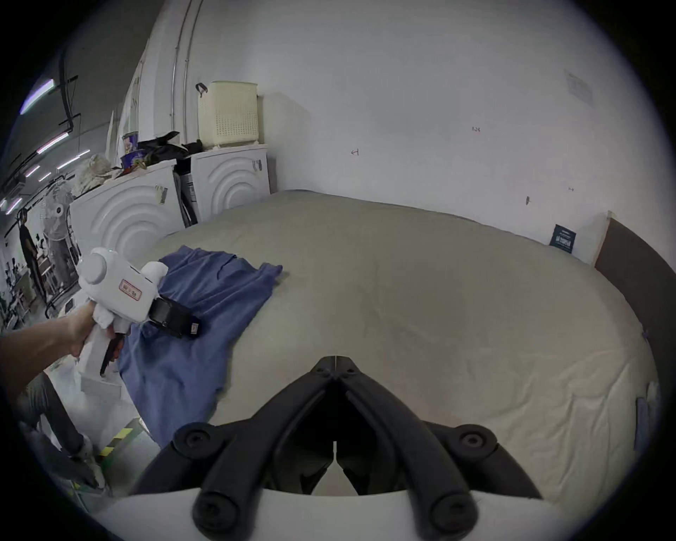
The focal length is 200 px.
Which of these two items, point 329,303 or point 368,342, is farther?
point 329,303

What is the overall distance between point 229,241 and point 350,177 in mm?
806

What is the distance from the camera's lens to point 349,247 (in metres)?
0.52

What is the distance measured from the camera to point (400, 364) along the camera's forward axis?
240 millimetres

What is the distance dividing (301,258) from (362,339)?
0.26 m

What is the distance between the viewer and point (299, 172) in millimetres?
1235

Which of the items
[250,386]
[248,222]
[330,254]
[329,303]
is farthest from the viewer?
[248,222]

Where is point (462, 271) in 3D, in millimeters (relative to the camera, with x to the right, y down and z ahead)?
(304, 0, 429)

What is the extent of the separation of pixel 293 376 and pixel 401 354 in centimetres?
14.8

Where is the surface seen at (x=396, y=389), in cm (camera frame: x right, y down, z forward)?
(7.1, 14.4, 21.0)

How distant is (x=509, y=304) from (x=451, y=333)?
193 millimetres

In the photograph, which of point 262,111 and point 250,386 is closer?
point 250,386

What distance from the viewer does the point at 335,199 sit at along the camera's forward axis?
3.353 ft

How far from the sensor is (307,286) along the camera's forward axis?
38.0cm

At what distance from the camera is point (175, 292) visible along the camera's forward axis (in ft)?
1.14

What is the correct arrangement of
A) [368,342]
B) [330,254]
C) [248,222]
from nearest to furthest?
[368,342] → [330,254] → [248,222]

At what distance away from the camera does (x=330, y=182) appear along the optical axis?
117.1 cm

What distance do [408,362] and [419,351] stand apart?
0.03 metres

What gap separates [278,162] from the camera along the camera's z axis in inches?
50.05

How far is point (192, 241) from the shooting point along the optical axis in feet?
1.93

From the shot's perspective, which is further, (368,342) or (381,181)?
(381,181)

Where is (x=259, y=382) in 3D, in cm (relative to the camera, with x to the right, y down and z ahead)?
(-10.0, 14.2, 21.7)

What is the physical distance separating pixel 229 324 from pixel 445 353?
0.34m
